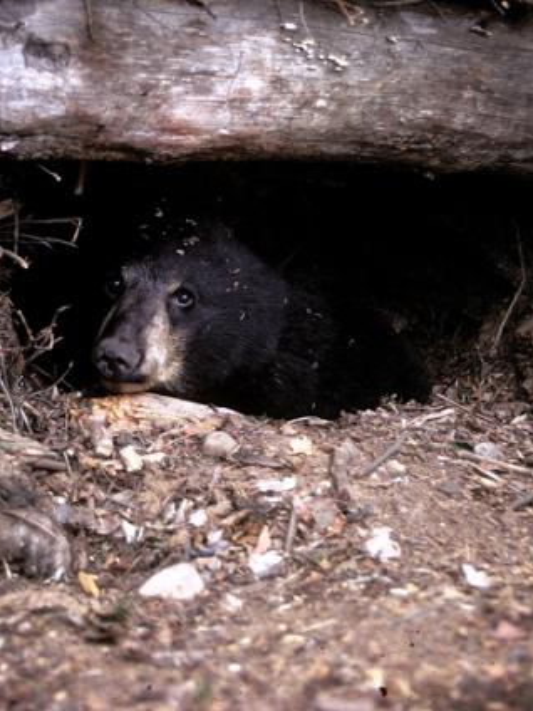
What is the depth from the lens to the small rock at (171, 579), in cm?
281.4
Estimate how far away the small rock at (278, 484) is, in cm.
327.3
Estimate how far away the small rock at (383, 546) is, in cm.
290.4
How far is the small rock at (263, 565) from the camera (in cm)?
291.5
